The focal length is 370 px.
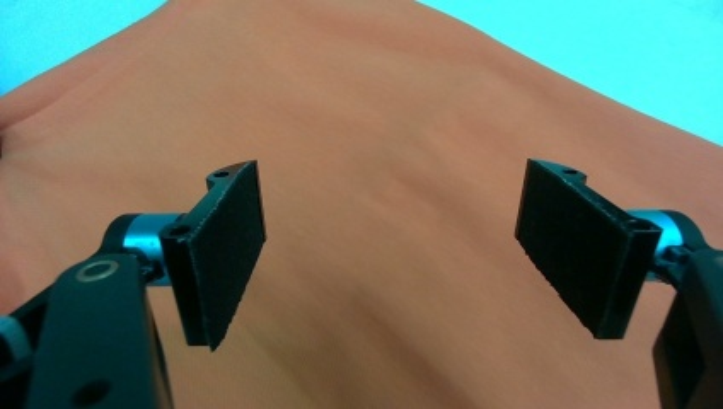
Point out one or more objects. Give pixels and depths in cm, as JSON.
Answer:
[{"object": "orange cloth", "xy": [384, 103], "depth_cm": 20.4}]

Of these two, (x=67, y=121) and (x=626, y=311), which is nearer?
(x=626, y=311)

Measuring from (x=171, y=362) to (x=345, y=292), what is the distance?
75 mm

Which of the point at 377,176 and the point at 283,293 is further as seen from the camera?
the point at 377,176

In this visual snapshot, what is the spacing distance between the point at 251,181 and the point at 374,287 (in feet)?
0.250

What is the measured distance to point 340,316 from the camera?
15.3cm

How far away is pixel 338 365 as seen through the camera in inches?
5.68

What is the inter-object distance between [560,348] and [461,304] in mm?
41

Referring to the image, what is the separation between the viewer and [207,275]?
7.5 cm

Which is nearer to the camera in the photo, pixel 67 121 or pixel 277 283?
pixel 277 283

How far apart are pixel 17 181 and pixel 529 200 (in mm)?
245

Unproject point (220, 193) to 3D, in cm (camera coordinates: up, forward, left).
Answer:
(0.2, 8.6, 3.3)

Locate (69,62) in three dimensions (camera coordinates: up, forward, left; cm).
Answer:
(9.0, 23.3, 18.5)

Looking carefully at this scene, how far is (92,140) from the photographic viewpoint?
203 mm

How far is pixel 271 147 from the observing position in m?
0.194

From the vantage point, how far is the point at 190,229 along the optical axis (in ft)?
0.242

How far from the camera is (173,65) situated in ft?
0.744

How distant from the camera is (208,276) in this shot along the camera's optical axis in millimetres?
76
